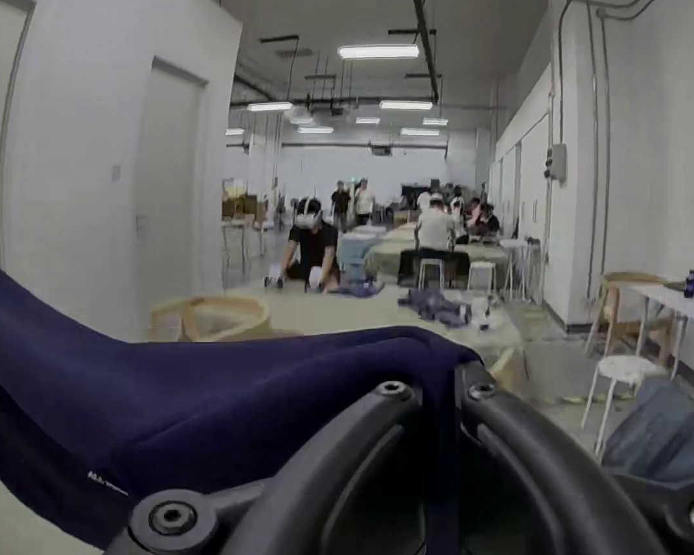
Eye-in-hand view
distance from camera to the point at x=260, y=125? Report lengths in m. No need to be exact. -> 7.7 meters.
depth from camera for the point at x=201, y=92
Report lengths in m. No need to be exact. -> 3.3 meters.
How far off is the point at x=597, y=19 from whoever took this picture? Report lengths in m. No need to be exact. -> 2.3 meters.
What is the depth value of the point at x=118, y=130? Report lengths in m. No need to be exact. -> 2.4 meters.
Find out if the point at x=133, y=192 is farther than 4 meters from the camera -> Nope.
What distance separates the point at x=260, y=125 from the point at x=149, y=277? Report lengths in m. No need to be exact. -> 5.7 meters.
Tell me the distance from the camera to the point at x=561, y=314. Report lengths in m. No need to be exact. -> 3.1 meters.
